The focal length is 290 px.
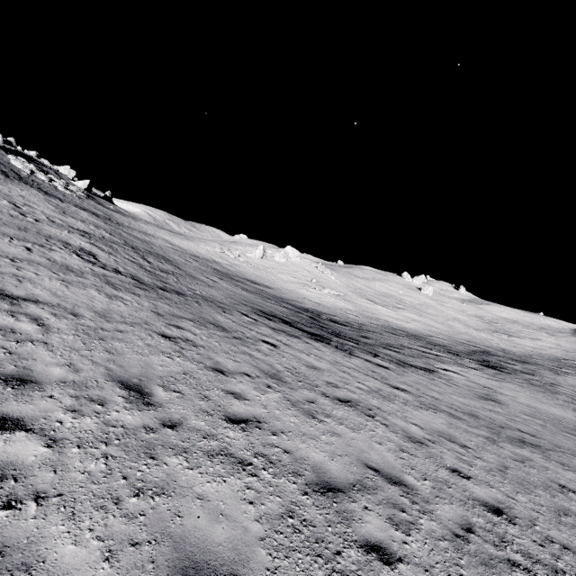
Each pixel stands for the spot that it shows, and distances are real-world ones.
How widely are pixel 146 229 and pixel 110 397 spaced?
38849 millimetres

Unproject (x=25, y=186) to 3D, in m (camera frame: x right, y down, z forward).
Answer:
(-24.30, -9.38, 26.67)

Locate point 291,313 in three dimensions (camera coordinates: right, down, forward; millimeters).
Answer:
(234, 1909, 21438)

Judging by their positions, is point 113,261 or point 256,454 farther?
point 113,261

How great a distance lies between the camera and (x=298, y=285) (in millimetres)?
41750

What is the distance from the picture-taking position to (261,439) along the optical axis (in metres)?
5.84

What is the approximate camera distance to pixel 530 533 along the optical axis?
19.0ft

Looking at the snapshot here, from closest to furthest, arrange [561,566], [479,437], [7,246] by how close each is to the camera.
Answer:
[561,566], [479,437], [7,246]

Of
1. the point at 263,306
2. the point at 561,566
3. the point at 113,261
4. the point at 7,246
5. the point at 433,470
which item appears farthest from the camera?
the point at 263,306

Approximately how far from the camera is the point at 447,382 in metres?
16.3

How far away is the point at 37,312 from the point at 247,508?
736 cm

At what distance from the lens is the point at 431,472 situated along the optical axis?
22.1ft

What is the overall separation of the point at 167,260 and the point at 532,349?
60.6 metres

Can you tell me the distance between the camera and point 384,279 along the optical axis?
3132 inches

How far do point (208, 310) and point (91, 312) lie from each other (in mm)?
5184

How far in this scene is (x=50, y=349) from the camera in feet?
20.7

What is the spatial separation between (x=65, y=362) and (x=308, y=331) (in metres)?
12.5

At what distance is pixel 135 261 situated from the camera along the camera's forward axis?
695 inches

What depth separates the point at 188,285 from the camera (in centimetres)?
1691

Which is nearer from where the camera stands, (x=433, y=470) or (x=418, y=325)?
(x=433, y=470)

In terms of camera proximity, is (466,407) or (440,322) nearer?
(466,407)

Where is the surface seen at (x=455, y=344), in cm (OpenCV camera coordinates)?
(2033, 681, 3488)

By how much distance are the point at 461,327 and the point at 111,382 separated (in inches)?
2394
